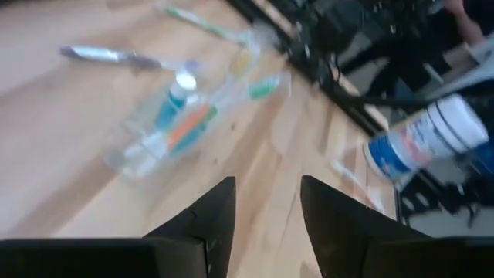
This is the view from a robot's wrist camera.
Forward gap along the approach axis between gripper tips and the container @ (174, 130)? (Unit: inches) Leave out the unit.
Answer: 5.1
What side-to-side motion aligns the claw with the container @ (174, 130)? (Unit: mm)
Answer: left by 81
